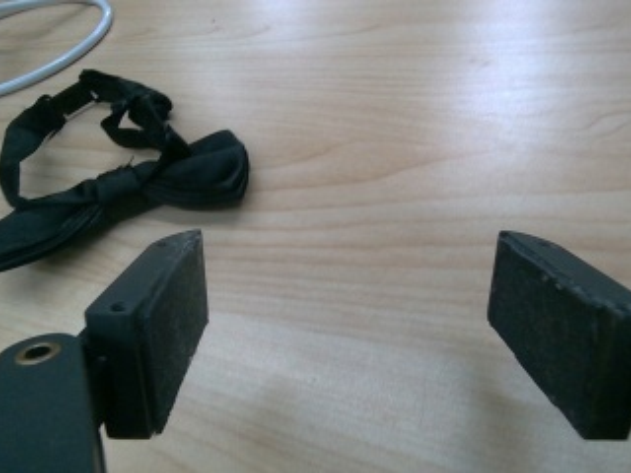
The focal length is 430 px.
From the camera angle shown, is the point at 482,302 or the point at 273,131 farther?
the point at 273,131

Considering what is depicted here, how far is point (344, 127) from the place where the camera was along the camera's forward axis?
0.19 metres

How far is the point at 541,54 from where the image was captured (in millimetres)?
199

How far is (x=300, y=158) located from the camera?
17.9 cm

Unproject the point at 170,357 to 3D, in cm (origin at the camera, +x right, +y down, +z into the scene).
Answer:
(-2.6, 2.2, 7.7)

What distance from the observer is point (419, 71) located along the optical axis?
0.20 m

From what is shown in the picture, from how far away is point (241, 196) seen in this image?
0.16 m

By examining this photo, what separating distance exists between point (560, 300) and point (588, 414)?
0.02 meters

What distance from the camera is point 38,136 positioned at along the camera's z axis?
0.638 feet

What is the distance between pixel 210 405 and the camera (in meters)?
0.12

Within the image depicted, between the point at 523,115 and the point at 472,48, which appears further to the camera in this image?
the point at 472,48

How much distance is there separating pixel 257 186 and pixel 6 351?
117mm

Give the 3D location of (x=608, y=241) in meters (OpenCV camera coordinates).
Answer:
(0.093, 0.002, 0.135)

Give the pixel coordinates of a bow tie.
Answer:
[115, 188]

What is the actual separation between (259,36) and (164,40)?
0.06 meters

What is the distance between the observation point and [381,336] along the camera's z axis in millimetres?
127

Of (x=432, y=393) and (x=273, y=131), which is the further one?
(x=273, y=131)

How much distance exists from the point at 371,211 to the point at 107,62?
203mm
